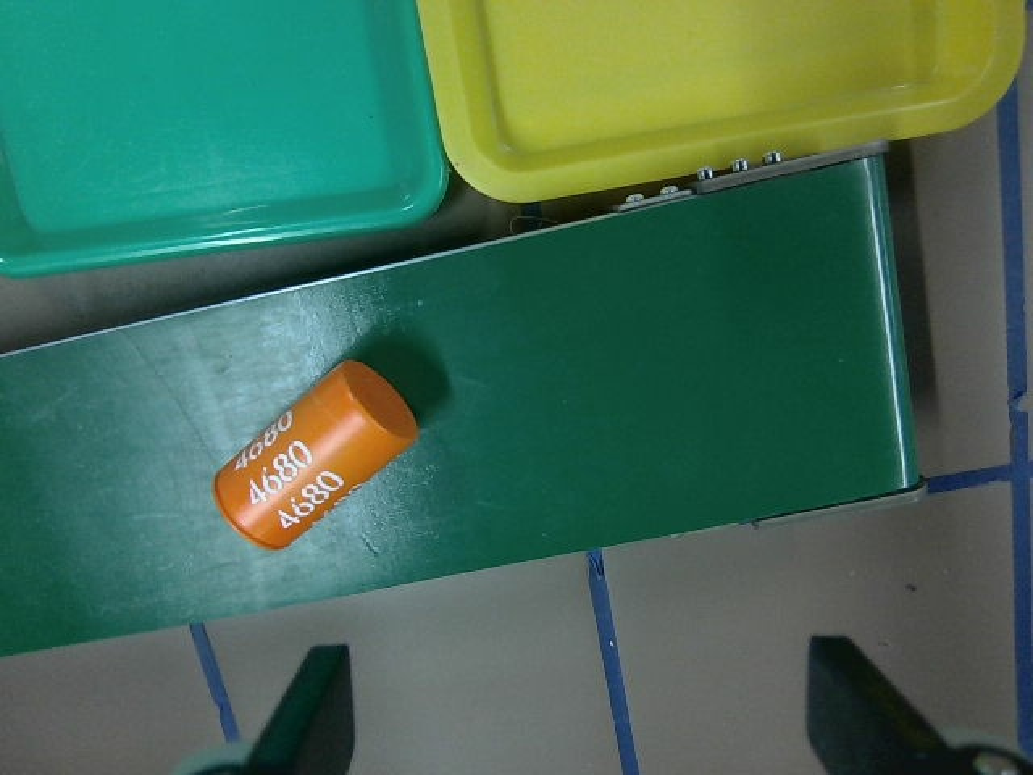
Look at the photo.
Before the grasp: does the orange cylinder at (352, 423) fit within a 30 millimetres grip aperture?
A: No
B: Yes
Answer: A
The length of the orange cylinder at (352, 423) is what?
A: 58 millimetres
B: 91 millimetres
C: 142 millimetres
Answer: B
